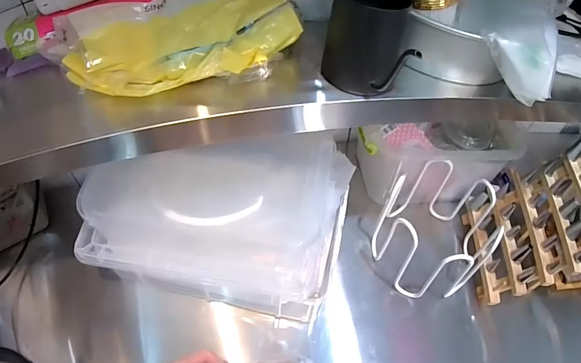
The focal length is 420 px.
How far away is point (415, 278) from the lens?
2.181ft

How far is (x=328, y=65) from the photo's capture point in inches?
16.26

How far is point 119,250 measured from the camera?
54.9 centimetres

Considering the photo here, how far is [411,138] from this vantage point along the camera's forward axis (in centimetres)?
68.6

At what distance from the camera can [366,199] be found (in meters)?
0.734

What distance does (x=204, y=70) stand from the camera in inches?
15.61

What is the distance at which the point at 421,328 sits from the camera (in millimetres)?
636

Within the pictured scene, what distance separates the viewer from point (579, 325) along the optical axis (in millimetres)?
694

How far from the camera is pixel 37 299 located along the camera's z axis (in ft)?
2.799
